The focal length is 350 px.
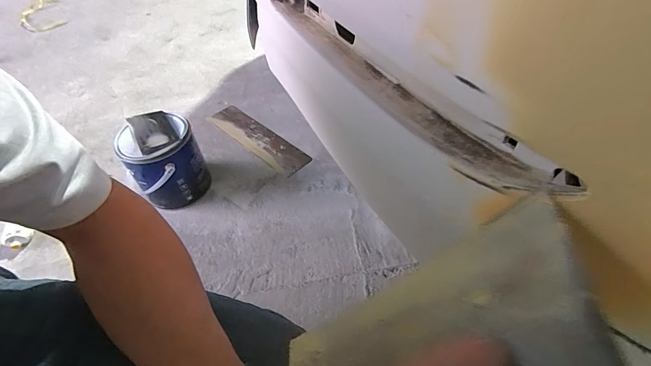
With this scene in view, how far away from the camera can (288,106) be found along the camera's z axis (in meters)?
1.008

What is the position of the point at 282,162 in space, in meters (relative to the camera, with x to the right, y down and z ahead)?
(-0.106, -0.050, 0.872)

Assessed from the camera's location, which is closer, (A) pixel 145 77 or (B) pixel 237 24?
(A) pixel 145 77

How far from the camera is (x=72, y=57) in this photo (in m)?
1.249

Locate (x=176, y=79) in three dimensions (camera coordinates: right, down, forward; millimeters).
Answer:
(-482, -335, 1132)

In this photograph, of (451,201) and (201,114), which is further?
(201,114)

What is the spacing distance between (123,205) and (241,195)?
49.0 centimetres

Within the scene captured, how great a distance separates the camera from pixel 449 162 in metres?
0.153

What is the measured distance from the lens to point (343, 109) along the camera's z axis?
219mm

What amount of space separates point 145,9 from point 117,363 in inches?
61.92

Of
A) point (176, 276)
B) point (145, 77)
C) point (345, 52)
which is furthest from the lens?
point (145, 77)

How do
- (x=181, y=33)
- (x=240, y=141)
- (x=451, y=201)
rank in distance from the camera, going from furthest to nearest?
(x=181, y=33), (x=240, y=141), (x=451, y=201)

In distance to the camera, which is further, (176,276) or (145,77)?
(145,77)

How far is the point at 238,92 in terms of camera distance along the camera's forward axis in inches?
42.32

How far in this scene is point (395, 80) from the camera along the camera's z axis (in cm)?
19.7

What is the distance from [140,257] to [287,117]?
0.730 metres

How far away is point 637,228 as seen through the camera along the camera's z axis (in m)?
0.104

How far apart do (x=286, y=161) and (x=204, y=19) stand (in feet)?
2.957

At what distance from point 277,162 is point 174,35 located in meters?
0.807

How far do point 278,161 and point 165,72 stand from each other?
60.1cm

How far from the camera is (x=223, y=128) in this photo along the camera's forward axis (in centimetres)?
96.4

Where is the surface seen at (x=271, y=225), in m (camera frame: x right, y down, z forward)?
(-0.117, 0.090, 0.751)

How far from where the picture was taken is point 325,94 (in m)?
0.235
